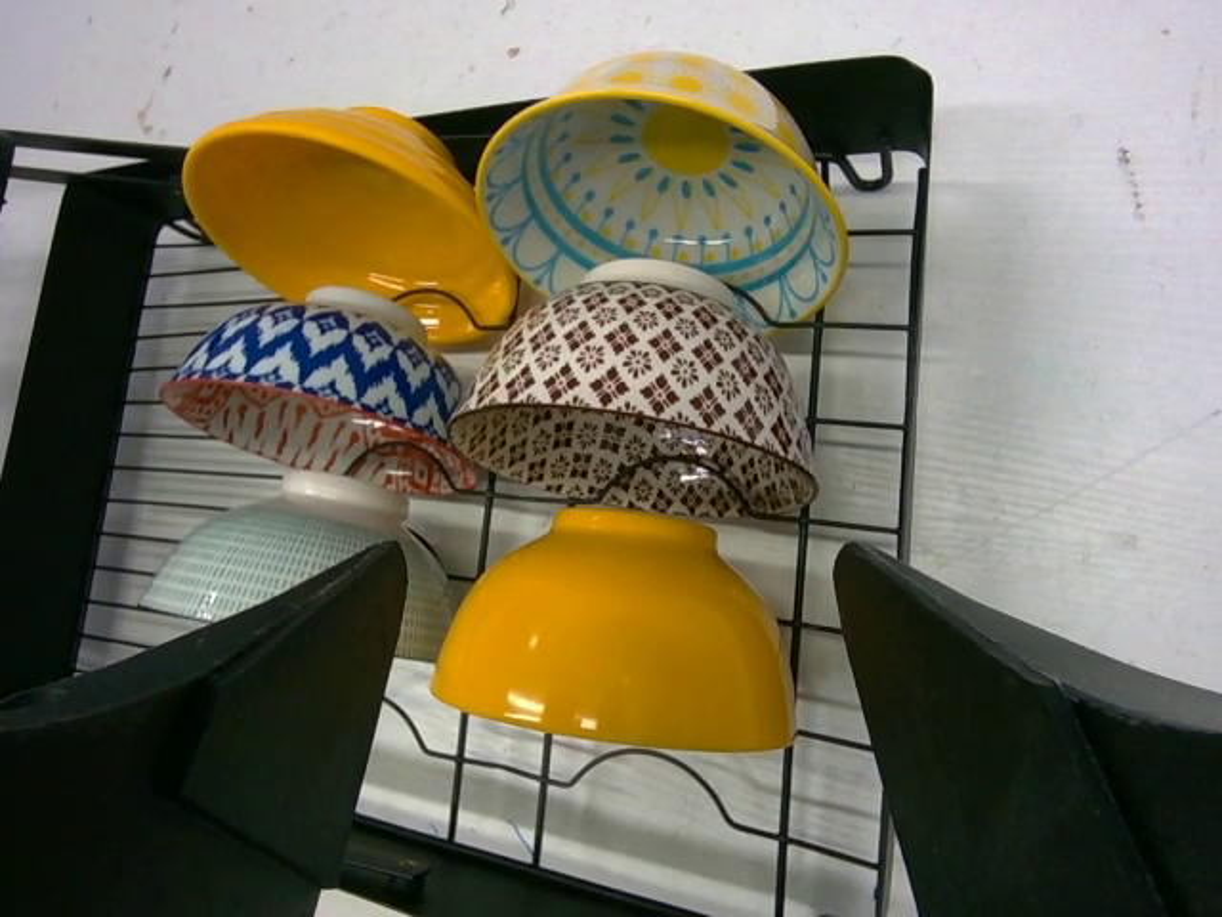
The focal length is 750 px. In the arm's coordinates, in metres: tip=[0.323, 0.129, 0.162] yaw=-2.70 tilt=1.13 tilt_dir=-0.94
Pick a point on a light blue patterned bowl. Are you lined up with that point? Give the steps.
Light blue patterned bowl: pixel (669, 157)
Spot straight below the gripper: (702, 581)
Error right in the picture ≈ -0.018 m
Error up in the picture ≈ 0.152 m
Picture right, in the arm's axes = (cos(yaw), sin(yaw)) = (cos(-2.70), sin(-2.70)) = (-0.904, -0.427)
Picture up, in the arm's axes = (-sin(yaw), cos(yaw)) = (0.427, -0.904)
Move = error right × picture right + error up × picture up = -0.018 × (-0.904, -0.427) + 0.152 × (0.427, -0.904) = (0.081, -0.130) m
New position = tip + move = (0.323, 0.129) + (0.081, -0.130) = (0.404, -0.001) m
Distance to move = √(0.081² + (-0.130)²) = 0.153 m
Lined up (within 0.02 m)? 0.153 ≥ 0.02, so no
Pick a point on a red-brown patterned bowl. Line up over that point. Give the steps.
Red-brown patterned bowl: pixel (631, 392)
Spot straight below the gripper: (702, 581)
Error right in the picture ≈ -0.007 m
Error up in the picture ≈ 0.043 m
Picture right, in the arm's axes = (cos(yaw), sin(yaw)) = (cos(-2.70), sin(-2.70)) = (-0.904, -0.427)
Picture up, in the arm's axes = (-sin(yaw), cos(yaw)) = (0.427, -0.904)
Move = error right × picture right + error up × picture up = -0.007 × (-0.904, -0.427) + 0.043 × (0.427, -0.904) = (0.025, -0.036) m
New position = tip + move = (0.323, 0.129) + (0.025, -0.036) = (0.348, 0.093) m
Distance to move = √(0.025² + (-0.036)²) = 0.044 m
Lined up to begin with (within 0.02 m)? 0.044 ≥ 0.02, so no
